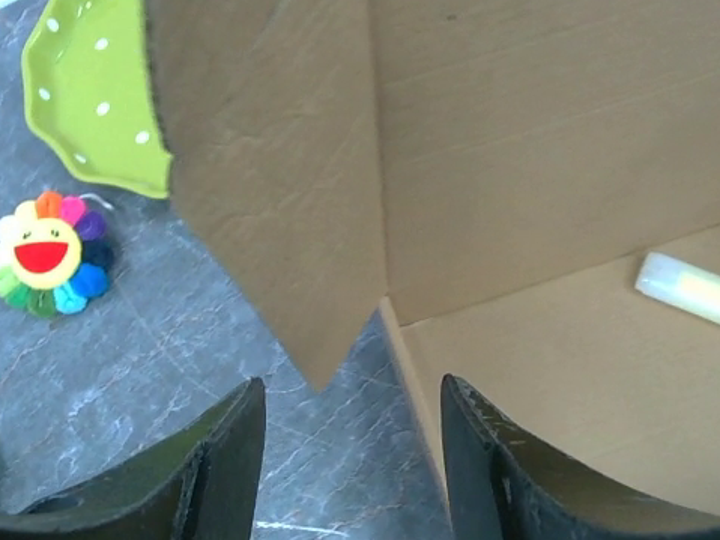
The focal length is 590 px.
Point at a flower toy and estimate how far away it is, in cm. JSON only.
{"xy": [51, 260], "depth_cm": 32.0}
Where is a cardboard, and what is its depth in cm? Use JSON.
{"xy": [456, 142], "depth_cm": 17.7}
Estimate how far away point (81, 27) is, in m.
0.372
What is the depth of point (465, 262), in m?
0.260
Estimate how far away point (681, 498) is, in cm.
28.0
